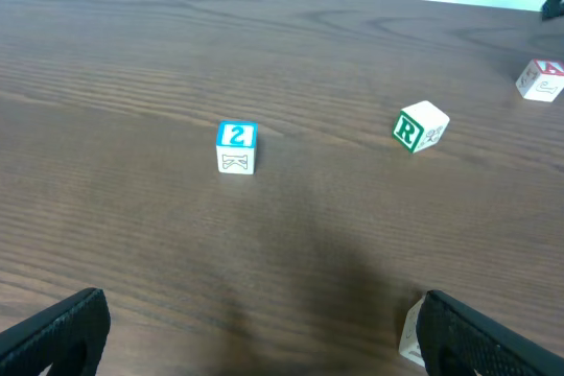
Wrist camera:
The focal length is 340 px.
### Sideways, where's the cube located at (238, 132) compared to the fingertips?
About 1.7 cm left, I think.

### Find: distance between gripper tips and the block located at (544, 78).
40.1 cm from the fingertips.

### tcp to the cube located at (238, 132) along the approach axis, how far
18.6 cm in the pointing direction.

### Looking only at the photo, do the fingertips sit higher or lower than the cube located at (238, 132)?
In the photo, the fingertips appear lower than the cube located at (238, 132).

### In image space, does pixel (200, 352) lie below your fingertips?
Yes.

